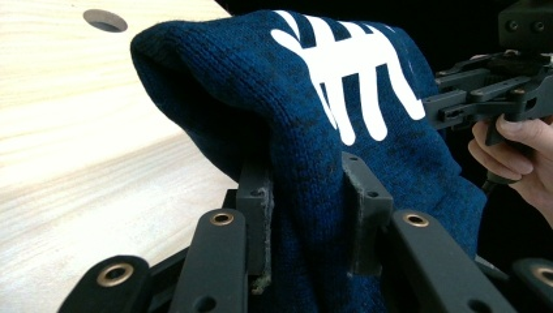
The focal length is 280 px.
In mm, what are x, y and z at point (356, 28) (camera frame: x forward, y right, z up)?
(163, 46, 74)

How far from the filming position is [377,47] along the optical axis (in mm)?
168

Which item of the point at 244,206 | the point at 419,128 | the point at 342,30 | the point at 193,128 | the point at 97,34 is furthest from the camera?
the point at 97,34

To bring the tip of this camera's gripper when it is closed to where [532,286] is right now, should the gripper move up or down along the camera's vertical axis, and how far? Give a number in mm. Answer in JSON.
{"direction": "down", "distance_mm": 17}

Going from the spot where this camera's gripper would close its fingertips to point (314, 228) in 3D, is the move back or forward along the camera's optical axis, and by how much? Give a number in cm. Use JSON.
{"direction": "back", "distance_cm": 3.0}

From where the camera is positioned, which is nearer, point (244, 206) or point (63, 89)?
point (244, 206)

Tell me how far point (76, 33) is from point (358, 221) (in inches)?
15.50

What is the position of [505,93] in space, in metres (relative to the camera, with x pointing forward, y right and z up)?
(0.194, 0.158, 0.044)

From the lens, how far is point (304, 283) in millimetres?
87

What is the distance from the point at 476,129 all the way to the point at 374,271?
0.758 ft

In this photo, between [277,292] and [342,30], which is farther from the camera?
[342,30]

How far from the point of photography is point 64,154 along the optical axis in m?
0.23

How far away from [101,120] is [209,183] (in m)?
0.12

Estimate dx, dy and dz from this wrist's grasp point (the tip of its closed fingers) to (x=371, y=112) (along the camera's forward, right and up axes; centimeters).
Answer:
(4.7, 4.4, 3.2)

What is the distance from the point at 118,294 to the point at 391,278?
2.40 inches

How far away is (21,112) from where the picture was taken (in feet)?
0.79

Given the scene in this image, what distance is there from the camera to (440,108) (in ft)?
0.64

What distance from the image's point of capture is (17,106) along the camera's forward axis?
9.50 inches

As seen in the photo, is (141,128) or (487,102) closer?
(487,102)

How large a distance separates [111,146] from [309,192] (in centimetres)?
24.0

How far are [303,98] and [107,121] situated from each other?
0.842ft

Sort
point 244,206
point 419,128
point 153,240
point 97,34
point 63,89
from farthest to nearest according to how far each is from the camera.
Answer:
1. point 97,34
2. point 63,89
3. point 153,240
4. point 419,128
5. point 244,206

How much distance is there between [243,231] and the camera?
2.58 inches

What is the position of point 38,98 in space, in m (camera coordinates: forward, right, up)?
(0.255, -0.216, 0.053)

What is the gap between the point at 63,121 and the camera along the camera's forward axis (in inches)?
9.91

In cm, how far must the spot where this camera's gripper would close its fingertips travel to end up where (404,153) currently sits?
8.7

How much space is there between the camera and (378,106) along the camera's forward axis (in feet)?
0.54
